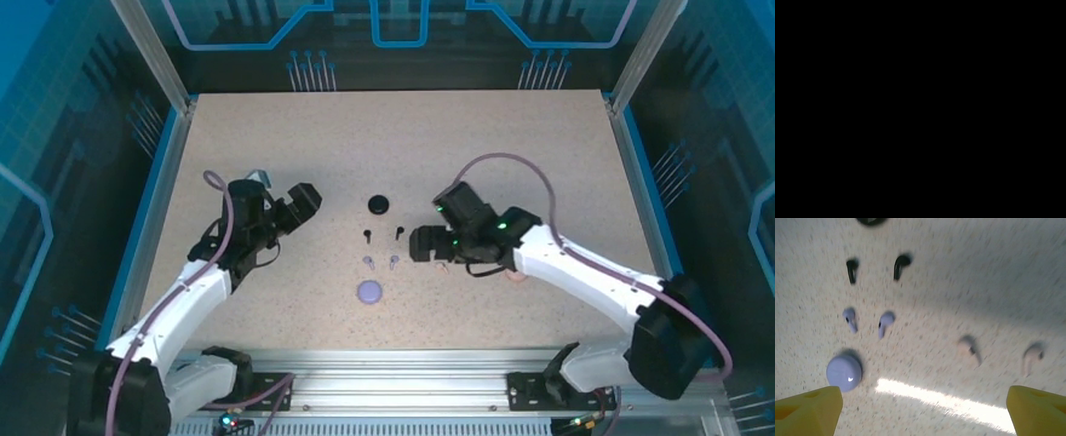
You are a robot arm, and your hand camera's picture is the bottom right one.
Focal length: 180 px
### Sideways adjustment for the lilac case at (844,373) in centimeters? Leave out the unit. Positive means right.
-10.0

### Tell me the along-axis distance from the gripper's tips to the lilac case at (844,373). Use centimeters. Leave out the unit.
11.0

